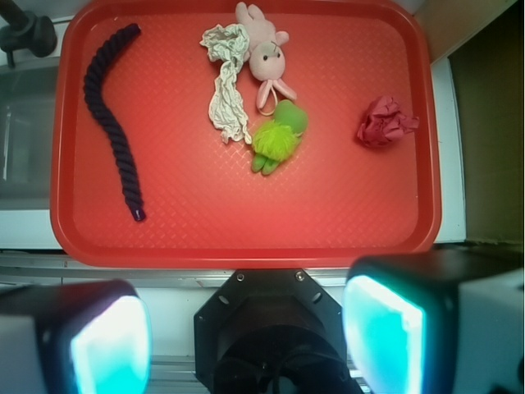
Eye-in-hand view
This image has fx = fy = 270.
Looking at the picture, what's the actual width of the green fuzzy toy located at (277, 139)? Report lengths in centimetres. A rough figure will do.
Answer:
4 centimetres
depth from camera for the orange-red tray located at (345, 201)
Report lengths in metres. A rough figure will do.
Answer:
0.29 metres
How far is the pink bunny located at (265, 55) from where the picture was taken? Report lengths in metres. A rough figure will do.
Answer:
0.27 metres
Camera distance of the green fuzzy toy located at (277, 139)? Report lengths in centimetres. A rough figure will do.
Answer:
26 centimetres
